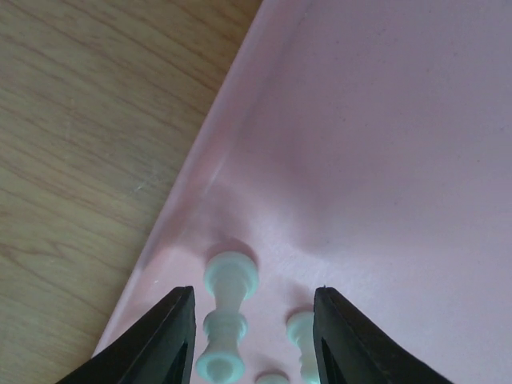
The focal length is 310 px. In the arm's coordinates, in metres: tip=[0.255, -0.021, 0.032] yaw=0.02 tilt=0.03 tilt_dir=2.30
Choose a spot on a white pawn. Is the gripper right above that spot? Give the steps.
White pawn: at (232, 282)
Spot straight below the gripper: (255, 287)
Error right in the picture ≈ -0.007 m
Error up in the picture ≈ 0.002 m
Picture right, in the arm's axes = (cos(yaw), sin(yaw)) = (cos(0.02), sin(0.02)) = (1.000, 0.020)
Picture up, in the arm's axes = (-sin(yaw), cos(yaw)) = (-0.020, 1.000)
Move = error right × picture right + error up × picture up = -0.007 × (1.000, 0.020) + 0.002 × (-0.020, 1.000) = (-0.007, 0.002) m
Goal = tip + move = (0.255, -0.021) + (-0.007, 0.002) = (0.248, -0.019) m
Length of the move = √((-0.007)² + 0.002²) = 0.007 m
Lined up (within 0.02 m)? 0.007 < 0.02, so yes
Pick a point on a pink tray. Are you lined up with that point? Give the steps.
Pink tray: at (349, 162)
Spot straight below the gripper: (255, 287)
Error right in the picture ≈ 0.028 m
Error up in the picture ≈ 0.040 m
Picture right, in the arm's axes = (cos(yaw), sin(yaw)) = (cos(0.02), sin(0.02)) = (1.000, 0.020)
Picture up, in the arm's axes = (-sin(yaw), cos(yaw)) = (-0.020, 1.000)
Move = error right × picture right + error up × picture up = 0.028 × (1.000, 0.020) + 0.040 × (-0.020, 1.000) = (0.027, 0.041) m
Goal = tip + move = (0.255, -0.021) + (0.027, 0.041) = (0.282, 0.020) m
Length of the move = √(0.027² + 0.041²) = 0.049 m
Lined up (within 0.02 m)? 0.049 ≥ 0.02, so no
